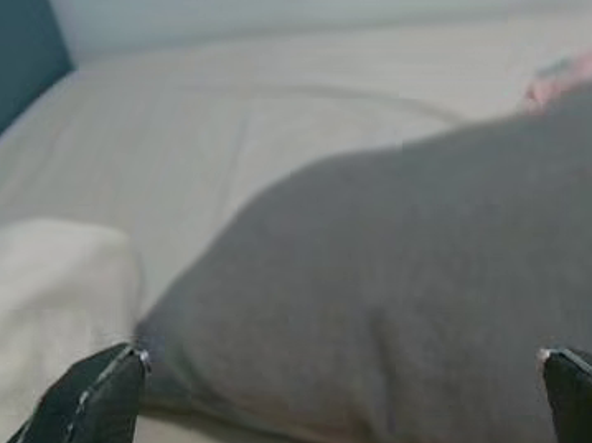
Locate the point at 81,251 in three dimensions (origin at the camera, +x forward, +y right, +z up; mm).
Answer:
(396, -127, -18)

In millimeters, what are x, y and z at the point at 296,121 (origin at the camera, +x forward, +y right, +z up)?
(790, -1, 115)

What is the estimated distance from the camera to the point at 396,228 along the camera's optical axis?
0.315 metres

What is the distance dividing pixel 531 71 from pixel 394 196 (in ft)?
1.694

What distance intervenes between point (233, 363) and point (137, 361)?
250mm

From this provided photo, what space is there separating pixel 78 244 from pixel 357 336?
0.192 meters

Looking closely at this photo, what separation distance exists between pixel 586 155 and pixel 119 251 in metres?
0.271

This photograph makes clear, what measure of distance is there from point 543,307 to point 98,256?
262mm

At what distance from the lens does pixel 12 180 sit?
0.818 meters

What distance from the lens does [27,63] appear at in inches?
37.82

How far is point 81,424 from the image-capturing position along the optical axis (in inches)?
3.13

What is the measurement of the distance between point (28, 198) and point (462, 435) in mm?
650

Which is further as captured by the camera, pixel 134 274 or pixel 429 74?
pixel 429 74

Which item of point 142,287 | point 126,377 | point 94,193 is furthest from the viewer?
point 94,193

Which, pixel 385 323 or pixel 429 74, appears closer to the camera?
pixel 385 323

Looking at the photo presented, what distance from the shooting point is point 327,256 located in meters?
0.336

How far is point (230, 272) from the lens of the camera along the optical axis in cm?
39.0

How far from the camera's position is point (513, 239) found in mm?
268

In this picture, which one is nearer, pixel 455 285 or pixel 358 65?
pixel 455 285

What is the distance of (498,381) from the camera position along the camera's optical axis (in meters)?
0.246

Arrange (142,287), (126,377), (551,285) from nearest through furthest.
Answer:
1. (126,377)
2. (551,285)
3. (142,287)

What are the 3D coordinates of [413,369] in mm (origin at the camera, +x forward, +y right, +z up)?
(274, 49, -62)

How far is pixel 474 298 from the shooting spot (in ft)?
0.860
